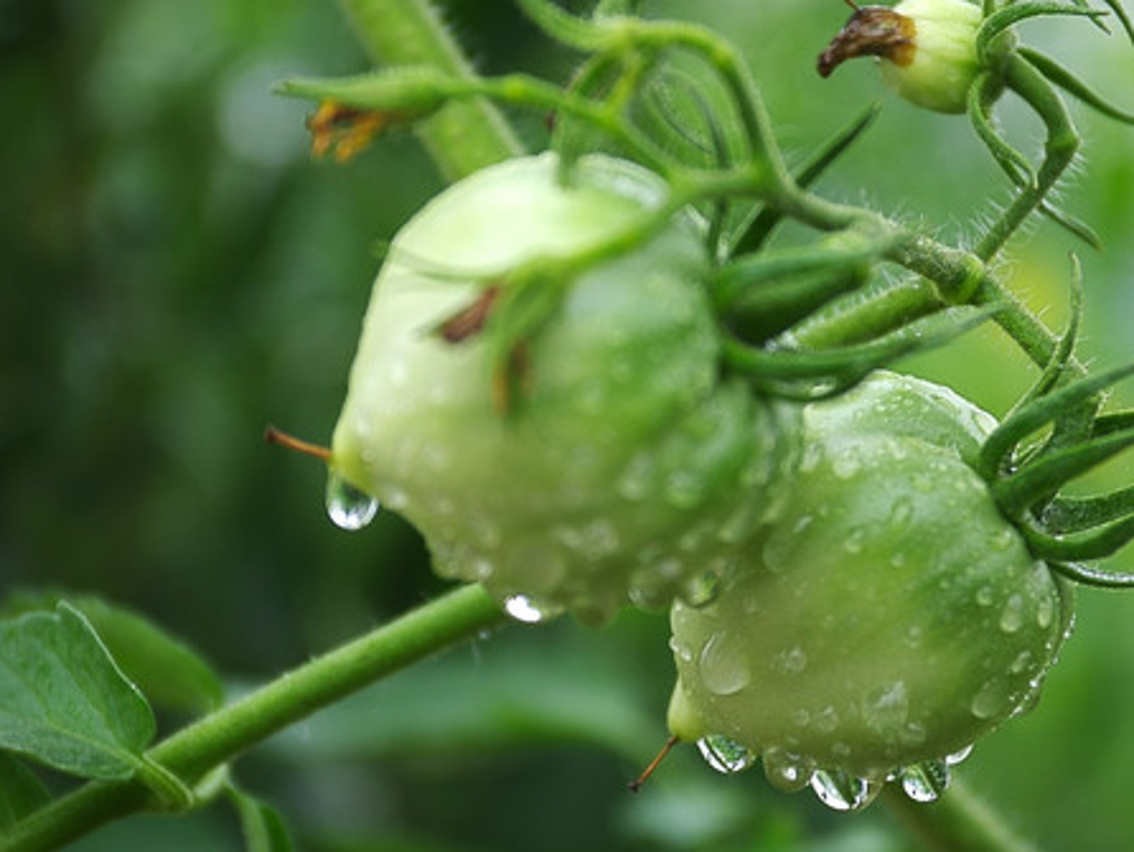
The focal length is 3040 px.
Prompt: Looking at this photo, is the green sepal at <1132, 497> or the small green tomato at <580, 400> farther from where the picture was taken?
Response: Farther: the green sepal

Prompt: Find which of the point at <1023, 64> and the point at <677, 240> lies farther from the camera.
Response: The point at <1023, 64>.

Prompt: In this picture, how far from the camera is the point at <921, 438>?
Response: It's about 10.7 inches away.

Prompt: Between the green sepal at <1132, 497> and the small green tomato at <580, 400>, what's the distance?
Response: Around 2.4 inches, point to point.

